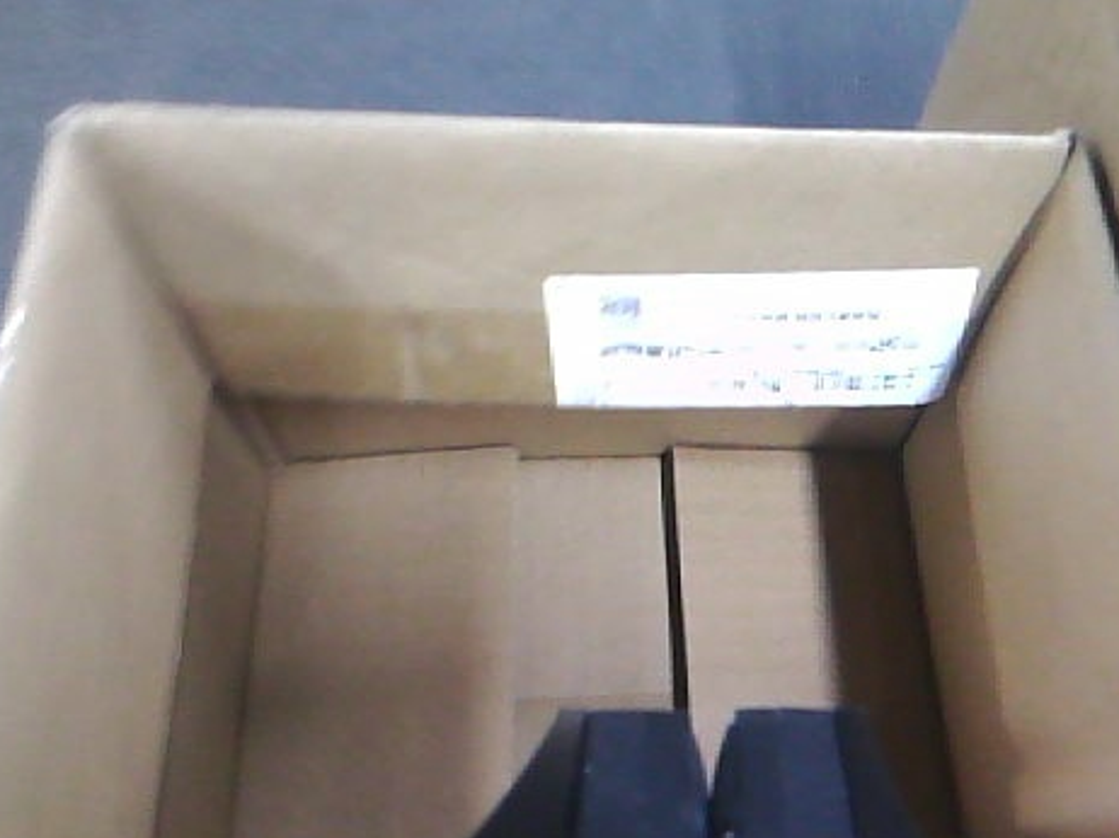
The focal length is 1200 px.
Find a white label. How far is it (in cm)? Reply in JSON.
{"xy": [761, 340], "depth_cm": 29.0}
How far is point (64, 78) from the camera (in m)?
0.442
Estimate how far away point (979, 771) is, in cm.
30.5
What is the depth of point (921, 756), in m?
0.326
